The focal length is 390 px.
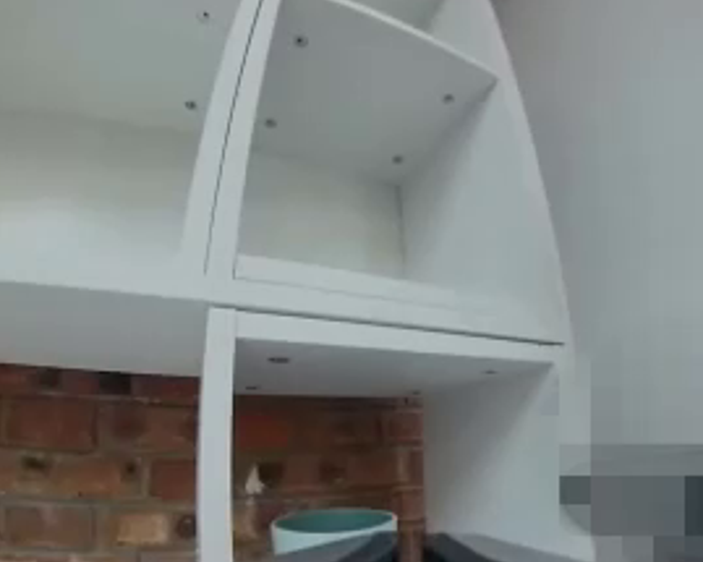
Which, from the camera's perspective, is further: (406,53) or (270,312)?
(406,53)

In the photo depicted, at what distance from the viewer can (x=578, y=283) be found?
65.6 centimetres

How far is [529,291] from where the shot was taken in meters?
0.335

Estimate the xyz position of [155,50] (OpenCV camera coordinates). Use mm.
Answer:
(-213, -251, 396)

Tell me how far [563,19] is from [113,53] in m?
0.913

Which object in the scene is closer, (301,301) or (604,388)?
(301,301)

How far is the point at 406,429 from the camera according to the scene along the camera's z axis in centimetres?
54.8

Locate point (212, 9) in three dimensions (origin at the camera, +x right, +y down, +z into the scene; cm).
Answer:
(-14.0, -26.8, 35.9)

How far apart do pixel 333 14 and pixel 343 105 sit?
122 millimetres

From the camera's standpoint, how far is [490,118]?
1.428 ft

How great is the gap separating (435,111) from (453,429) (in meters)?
0.389

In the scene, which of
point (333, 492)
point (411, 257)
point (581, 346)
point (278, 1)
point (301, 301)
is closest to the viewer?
point (301, 301)

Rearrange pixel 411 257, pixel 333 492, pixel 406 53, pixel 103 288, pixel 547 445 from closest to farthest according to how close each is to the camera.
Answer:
pixel 103 288 → pixel 547 445 → pixel 406 53 → pixel 333 492 → pixel 411 257

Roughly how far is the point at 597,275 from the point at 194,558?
2.462 ft

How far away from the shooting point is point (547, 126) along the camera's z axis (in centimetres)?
79.2

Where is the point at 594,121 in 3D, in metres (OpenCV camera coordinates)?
(0.459, -0.330, 0.674)

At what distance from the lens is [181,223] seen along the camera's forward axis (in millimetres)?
471

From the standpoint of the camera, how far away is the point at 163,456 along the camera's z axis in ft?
1.397

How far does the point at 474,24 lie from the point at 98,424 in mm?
703

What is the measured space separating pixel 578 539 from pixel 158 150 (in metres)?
0.623

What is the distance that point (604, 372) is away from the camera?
0.566 m

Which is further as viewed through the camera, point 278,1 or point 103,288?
point 278,1

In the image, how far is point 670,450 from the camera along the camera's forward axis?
0.427m
